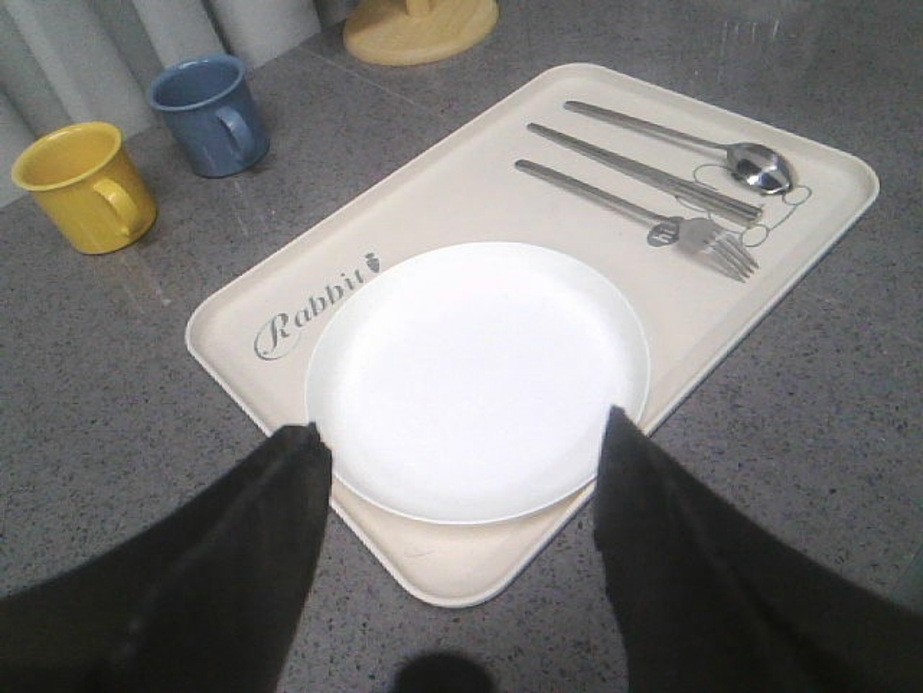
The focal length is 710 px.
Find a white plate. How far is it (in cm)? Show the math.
Location: (466, 378)
Edges: (307, 383), (648, 383)
Apparent size = 648 - 307 = 341 px
True size ~ 18.0 cm
Distance = focal length * true size / apparent size = 710 * 18.0 / 341 = 37.5 cm
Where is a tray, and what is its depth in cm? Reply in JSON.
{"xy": [254, 331], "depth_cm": 44.2}
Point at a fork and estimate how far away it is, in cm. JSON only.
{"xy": [700, 237], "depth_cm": 44.0}
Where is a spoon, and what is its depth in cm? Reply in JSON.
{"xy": [757, 166], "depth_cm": 46.3}
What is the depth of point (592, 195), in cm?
48.0
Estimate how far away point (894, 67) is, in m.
0.526
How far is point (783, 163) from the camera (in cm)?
46.2
